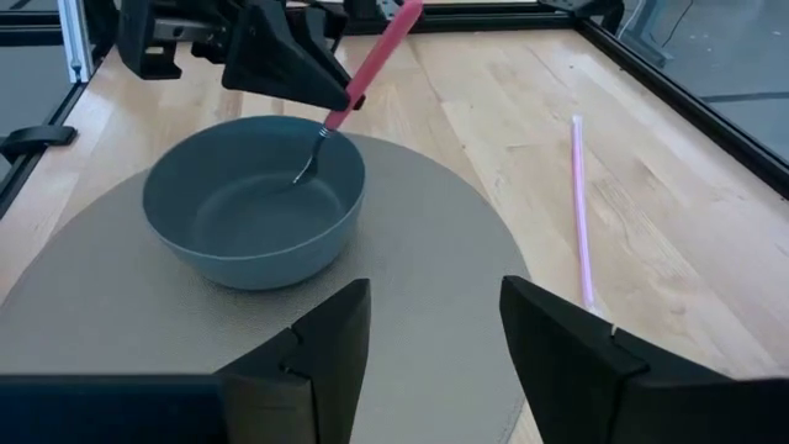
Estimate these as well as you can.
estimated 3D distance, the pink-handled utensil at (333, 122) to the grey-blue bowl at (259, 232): 13.0 centimetres
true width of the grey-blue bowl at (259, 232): 15.8 centimetres
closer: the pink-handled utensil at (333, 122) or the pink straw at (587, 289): the pink-handled utensil
